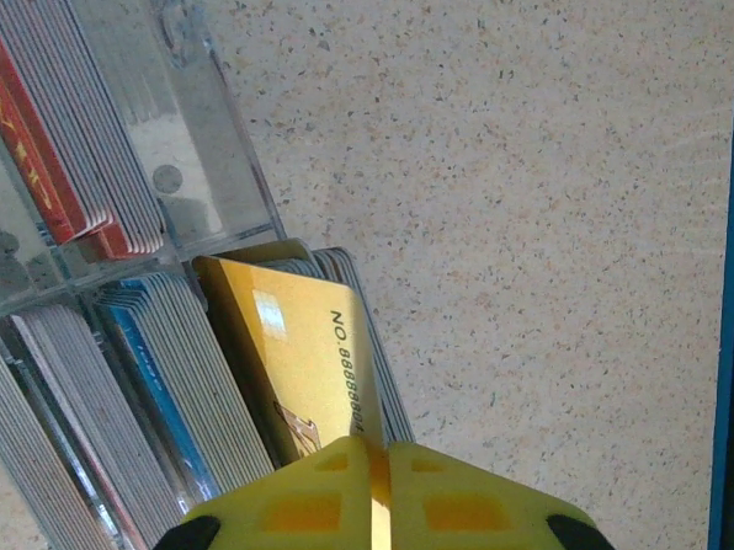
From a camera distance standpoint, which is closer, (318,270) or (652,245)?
(318,270)

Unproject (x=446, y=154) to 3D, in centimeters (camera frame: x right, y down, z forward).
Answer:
(3.9, -5.9, 23.7)

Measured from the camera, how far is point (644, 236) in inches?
11.79

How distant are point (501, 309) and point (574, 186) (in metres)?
0.084

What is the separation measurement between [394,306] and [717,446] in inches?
11.98

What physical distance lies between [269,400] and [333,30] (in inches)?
6.41

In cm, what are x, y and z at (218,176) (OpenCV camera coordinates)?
(-6.0, -4.0, 19.5)

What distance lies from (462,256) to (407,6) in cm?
12.0

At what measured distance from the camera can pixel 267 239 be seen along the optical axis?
0.205 metres

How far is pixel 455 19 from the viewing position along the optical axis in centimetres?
23.3

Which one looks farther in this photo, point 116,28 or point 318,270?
point 116,28

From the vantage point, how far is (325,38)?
0.684 feet

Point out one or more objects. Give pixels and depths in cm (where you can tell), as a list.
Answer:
- yellow card [286,342]: 10.5 cm
- red cards [46,158]
- blue cards [150,366]
- clear tray [218,158]

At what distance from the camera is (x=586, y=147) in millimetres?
274

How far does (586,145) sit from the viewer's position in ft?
0.898

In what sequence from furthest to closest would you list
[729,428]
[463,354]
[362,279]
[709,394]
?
[729,428], [709,394], [463,354], [362,279]

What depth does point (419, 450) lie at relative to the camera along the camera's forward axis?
8.3cm

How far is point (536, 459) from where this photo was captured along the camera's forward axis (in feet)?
0.909
